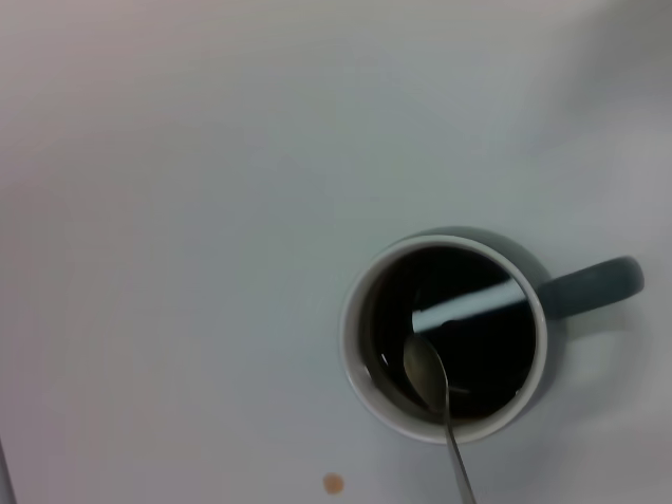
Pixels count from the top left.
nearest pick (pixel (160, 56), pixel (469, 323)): pixel (469, 323)
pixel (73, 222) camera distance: 40 cm
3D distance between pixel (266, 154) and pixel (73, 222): 14 cm
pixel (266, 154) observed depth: 36 cm
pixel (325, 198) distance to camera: 35 cm
